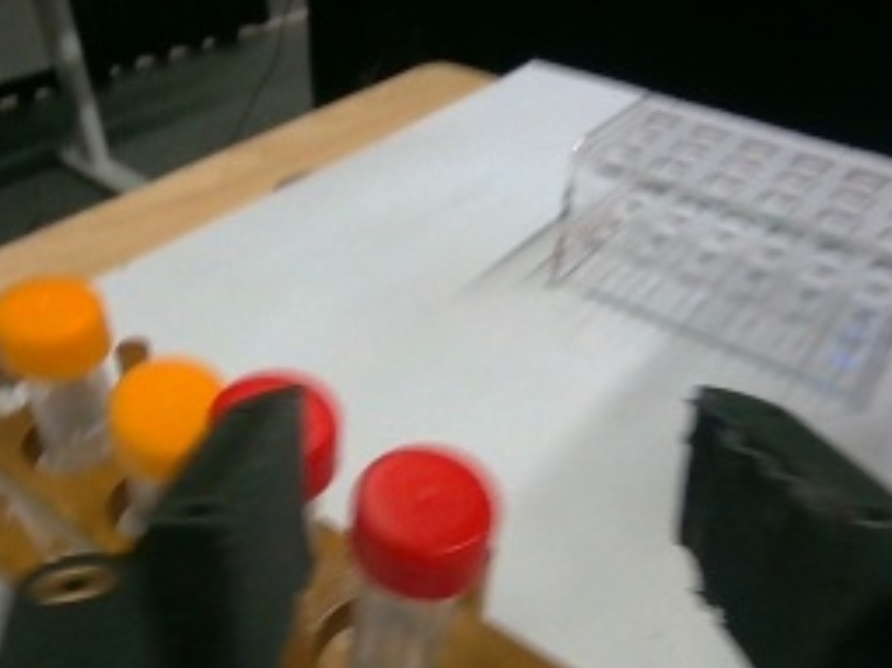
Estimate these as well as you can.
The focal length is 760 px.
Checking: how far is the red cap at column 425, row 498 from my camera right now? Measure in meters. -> 0.108 meters
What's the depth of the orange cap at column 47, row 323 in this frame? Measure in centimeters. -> 14.4 centimeters
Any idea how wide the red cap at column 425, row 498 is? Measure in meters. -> 0.019 meters
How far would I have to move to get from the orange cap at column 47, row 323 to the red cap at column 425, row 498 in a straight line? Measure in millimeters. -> 85 millimeters
